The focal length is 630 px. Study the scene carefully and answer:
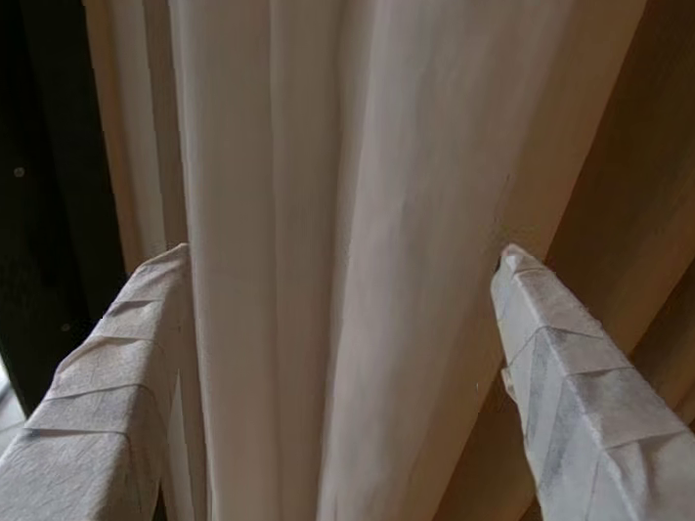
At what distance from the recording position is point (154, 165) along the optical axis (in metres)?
0.43

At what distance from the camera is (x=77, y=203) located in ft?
1.64

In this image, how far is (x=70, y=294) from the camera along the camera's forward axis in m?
0.56

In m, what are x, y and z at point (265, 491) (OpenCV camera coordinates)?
(-0.057, 0.165, 0.436)

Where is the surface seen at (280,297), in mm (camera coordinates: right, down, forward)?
(-36, 21, 342)

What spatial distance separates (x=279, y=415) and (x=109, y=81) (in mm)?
261

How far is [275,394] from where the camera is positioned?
14.93 inches

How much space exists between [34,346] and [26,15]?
0.30 metres

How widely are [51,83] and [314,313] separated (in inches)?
10.59

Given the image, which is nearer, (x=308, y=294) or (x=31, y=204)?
(x=308, y=294)

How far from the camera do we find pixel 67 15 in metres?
0.42

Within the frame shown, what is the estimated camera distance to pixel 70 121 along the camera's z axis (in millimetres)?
463

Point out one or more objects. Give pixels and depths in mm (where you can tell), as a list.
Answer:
- cream-beige drape (690, 139)
- sheer white curtain (291, 238): 317 mm

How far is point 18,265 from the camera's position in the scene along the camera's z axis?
513 mm

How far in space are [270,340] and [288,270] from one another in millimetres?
49

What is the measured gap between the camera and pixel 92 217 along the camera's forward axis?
1.665ft
